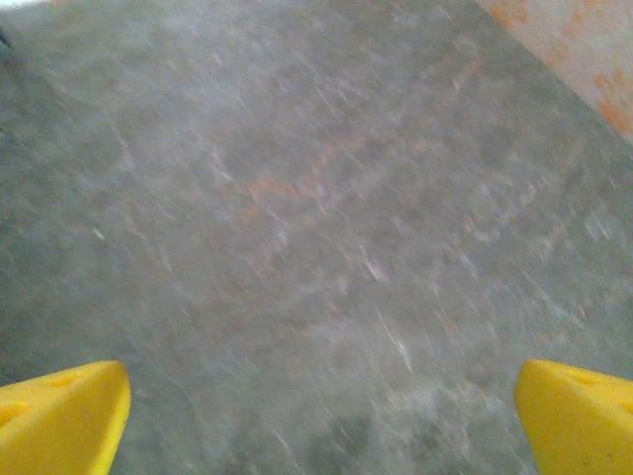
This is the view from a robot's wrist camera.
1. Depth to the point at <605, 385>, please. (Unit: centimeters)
Approximately 7.6 centimeters
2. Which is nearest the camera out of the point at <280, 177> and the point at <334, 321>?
The point at <334, 321>
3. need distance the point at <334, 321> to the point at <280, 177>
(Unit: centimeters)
Approximately 8.9 centimeters
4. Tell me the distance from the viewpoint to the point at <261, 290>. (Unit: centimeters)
Approximately 18.8 centimeters
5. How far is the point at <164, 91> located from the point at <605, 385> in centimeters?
Approximately 27.8 centimeters
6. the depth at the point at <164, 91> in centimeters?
Approximately 26.2 centimeters
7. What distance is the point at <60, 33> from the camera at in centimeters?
Approximately 30.0 centimeters
